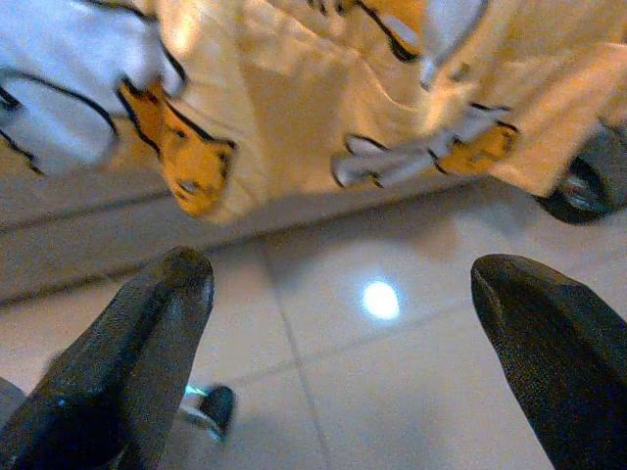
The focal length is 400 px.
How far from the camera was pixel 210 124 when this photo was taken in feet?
1.119

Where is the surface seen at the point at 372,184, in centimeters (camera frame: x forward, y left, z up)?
(65.2, -9.7, 8.0)

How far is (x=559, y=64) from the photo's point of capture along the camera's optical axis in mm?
506

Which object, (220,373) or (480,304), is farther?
(220,373)

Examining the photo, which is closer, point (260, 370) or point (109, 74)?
point (109, 74)

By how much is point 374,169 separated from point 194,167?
28.2cm

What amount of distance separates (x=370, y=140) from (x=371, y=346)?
17.06 inches

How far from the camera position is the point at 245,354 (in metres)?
0.710

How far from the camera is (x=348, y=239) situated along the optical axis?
82.0 cm

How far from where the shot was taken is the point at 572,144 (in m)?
0.579

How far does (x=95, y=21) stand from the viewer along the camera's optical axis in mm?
290

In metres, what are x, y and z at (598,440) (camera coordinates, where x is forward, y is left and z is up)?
(0.063, -0.045, -0.033)

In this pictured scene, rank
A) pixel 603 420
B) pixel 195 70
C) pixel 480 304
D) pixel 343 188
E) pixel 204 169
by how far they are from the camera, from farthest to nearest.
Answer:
pixel 343 188, pixel 204 169, pixel 195 70, pixel 480 304, pixel 603 420

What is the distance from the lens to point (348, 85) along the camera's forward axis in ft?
1.335

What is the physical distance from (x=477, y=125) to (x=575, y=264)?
0.496m

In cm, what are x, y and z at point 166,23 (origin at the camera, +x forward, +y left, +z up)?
(28.2, 10.5, 15.1)

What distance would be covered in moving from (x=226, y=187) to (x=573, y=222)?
0.821 meters

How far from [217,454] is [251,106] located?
56.7 centimetres

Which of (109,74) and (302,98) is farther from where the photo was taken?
(302,98)

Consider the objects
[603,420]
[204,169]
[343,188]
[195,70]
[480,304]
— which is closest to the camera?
[603,420]

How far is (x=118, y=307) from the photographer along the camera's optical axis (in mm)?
70

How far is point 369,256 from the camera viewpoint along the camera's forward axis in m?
0.816

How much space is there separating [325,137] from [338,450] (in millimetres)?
528
